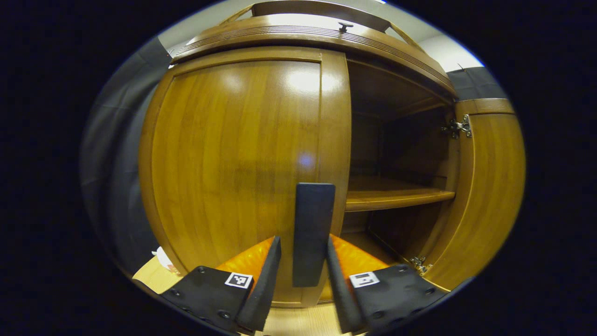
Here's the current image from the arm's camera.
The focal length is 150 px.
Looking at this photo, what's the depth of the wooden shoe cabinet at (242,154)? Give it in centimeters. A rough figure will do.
13 centimeters
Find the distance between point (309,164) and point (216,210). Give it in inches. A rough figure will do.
4 inches
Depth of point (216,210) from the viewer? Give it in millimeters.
138 millimeters
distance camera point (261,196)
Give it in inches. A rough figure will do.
6 inches
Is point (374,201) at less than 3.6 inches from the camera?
No
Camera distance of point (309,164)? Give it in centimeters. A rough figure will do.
14 centimeters
